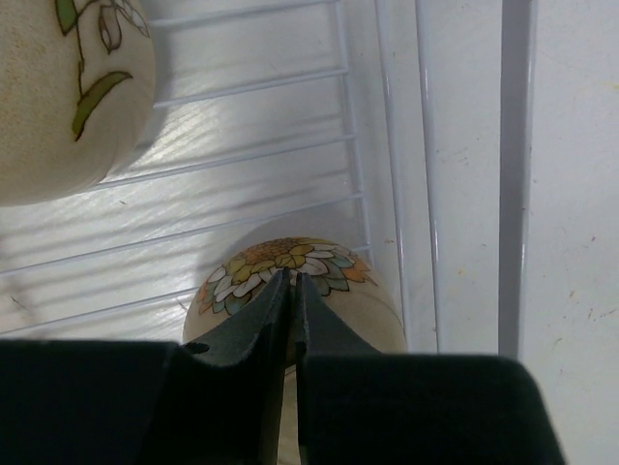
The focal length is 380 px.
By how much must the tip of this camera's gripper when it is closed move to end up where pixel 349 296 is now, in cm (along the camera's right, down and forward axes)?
(2.3, 0.7, 0.4)

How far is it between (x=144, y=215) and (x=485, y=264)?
8.22 inches

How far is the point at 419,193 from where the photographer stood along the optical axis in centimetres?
22.1

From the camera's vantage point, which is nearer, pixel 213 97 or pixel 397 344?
pixel 397 344

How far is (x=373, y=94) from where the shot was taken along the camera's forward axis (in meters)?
0.198

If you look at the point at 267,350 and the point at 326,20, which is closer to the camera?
the point at 267,350

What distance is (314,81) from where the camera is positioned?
191 millimetres

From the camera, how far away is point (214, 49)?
17.9 centimetres

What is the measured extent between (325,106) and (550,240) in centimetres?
17.5

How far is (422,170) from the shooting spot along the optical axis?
21.7 centimetres

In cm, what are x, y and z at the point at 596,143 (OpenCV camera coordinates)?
(17.7, -5.6, 23.0)

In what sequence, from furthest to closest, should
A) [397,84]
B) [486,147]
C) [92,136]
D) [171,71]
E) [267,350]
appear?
[486,147]
[397,84]
[171,71]
[92,136]
[267,350]

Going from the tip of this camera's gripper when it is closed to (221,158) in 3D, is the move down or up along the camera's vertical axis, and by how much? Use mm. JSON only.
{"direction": "up", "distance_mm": 57}

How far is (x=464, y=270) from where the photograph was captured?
9.62 inches

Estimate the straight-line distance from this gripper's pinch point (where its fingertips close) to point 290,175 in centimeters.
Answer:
7.4

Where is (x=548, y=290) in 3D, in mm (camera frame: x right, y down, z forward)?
(168, 38, 262)

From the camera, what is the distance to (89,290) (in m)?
0.206

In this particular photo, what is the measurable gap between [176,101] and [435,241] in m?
0.166

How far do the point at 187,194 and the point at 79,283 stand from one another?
7.7 cm

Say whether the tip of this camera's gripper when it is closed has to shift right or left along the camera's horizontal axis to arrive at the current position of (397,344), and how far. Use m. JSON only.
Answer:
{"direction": "right", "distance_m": 0.043}

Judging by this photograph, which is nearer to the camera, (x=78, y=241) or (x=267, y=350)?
(x=267, y=350)

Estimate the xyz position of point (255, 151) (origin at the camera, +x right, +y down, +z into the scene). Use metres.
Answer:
(-0.027, -0.043, 0.197)

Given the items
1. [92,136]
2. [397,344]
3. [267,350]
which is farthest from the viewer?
[397,344]

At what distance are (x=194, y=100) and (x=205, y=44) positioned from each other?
0.026 metres

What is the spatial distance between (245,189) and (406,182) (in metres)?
0.092

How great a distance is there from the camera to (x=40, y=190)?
0.420 feet

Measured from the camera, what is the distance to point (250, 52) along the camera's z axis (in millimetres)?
182
